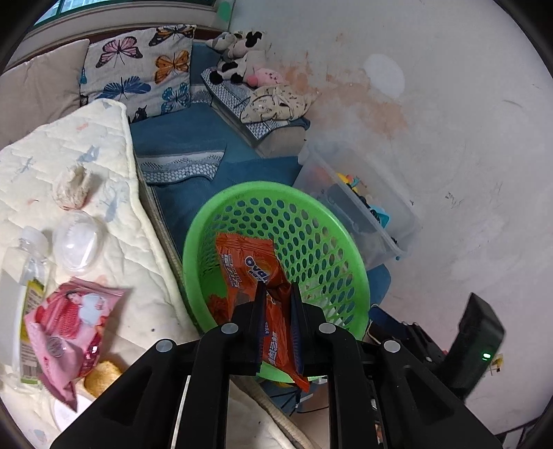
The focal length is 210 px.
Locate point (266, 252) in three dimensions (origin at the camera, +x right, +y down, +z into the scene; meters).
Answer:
(-0.005, 0.010, 0.121)

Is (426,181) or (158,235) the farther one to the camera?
(426,181)

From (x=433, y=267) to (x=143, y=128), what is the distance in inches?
54.26

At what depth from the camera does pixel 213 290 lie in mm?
426

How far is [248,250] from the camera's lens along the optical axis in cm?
12.4

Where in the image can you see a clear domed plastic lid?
[78, 242]

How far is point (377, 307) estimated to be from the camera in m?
0.229

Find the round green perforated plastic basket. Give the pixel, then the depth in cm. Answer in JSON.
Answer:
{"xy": [332, 242], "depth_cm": 35.8}

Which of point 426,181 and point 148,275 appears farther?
point 426,181

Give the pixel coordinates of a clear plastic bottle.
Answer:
(24, 276)

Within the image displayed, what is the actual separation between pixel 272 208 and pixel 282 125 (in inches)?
23.77

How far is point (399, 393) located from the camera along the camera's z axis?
0.132ft

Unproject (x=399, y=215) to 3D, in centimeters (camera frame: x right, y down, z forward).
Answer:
(48.6, -7.9, 73.9)

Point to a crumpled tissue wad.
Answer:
(73, 188)

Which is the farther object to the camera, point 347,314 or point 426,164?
point 426,164

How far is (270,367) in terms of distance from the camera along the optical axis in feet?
0.588

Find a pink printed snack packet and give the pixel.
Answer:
(69, 325)

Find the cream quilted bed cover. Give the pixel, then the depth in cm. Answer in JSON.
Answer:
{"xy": [114, 193], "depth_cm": 20.3}

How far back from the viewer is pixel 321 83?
0.766 metres

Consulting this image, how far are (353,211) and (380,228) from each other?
93 mm

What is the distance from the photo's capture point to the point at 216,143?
32.25 inches

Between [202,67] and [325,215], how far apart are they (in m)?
1.152

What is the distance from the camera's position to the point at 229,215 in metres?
0.301
